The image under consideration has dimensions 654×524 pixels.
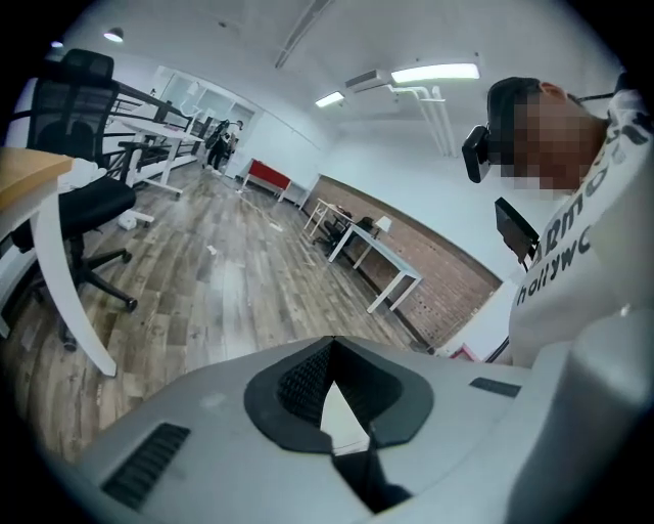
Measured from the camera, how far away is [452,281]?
1.869 metres

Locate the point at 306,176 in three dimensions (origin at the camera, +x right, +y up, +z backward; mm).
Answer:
(-831, 2831, -4700)

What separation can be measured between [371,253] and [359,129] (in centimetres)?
368.3

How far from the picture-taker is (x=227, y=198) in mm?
2261

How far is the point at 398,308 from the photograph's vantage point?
2.352 metres

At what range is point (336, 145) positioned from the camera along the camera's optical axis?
4435 millimetres

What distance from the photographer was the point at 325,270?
2238mm

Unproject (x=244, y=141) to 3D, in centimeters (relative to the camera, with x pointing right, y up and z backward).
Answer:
(-232.9, 324.8, -322.7)

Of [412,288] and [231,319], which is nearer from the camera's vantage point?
[231,319]

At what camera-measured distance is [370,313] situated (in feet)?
6.324

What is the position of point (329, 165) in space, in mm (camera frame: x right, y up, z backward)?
(-54, 3081, -4451)

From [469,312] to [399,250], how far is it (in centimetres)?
146.2

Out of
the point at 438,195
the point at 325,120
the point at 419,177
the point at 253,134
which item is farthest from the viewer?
the point at 325,120

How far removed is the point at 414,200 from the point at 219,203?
124.64 inches

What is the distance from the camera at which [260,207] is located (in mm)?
2841

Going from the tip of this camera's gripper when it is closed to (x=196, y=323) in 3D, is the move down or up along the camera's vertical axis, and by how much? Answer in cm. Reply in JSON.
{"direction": "down", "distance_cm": 28.1}

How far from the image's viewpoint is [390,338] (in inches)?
66.22

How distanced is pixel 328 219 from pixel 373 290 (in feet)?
6.959

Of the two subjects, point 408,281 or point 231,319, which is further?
point 408,281

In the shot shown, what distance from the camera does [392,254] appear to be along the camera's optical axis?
7.023 ft

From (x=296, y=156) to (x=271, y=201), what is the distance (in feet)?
5.804

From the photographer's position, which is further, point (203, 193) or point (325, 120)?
point (325, 120)

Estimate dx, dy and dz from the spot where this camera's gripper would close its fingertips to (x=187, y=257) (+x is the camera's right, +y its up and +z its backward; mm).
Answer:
(-1093, 90, -812)

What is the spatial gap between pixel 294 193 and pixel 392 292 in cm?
433.7

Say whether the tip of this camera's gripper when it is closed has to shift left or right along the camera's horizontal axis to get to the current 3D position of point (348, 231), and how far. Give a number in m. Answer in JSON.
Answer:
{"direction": "right", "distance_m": 0.275}

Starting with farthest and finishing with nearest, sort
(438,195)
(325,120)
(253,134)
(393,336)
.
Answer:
1. (325,120)
2. (253,134)
3. (438,195)
4. (393,336)

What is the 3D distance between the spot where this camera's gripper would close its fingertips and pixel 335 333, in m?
1.294
